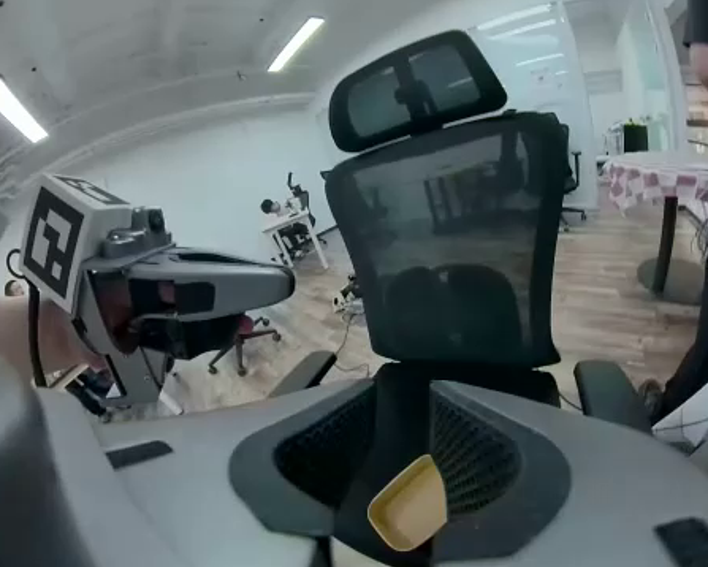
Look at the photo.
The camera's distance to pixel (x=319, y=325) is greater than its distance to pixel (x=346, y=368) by 2.0 ft.
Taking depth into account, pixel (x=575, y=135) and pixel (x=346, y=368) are 10.2 ft apart.
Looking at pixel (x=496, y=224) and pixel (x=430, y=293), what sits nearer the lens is pixel (x=496, y=224).
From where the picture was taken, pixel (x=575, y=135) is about 5.2 ft away.
